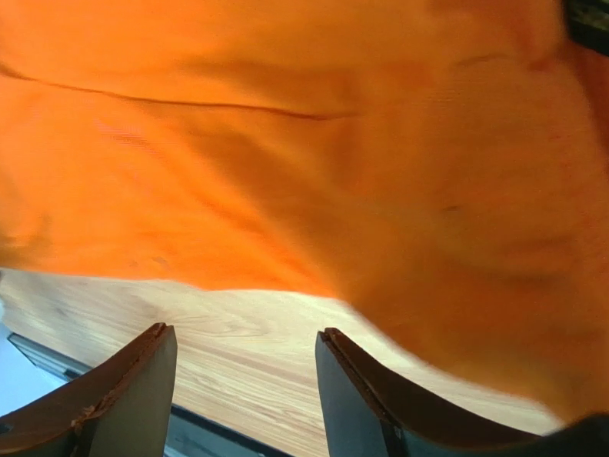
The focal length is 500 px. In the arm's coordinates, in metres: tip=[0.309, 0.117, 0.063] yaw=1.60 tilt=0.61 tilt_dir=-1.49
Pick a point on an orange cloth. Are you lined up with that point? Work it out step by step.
Orange cloth: pixel (279, 173)
Spot straight below the gripper: (322, 234)
Offset right in the picture ~ -0.019 m
Offset up in the picture ~ 0.018 m
Picture right, in the arm's axes = (cos(yaw), sin(yaw)) = (cos(1.60), sin(1.60)) = (-0.029, 1.000)
Picture up, in the arm's axes = (-sin(yaw), cos(yaw)) = (-1.000, -0.029)
Move = offset right * picture right + offset up * picture up = -0.019 * (-0.029, 1.000) + 0.018 * (-1.000, -0.029) = (-0.017, -0.020) m
Target = tip + move = (0.309, 0.117) + (-0.017, -0.020) = (0.292, 0.097) m
Distance to move = sqrt((-0.017)**2 + (-0.020)**2) = 0.026 m
Lined up (within 0.02 m)? 0.026 >= 0.02, so no
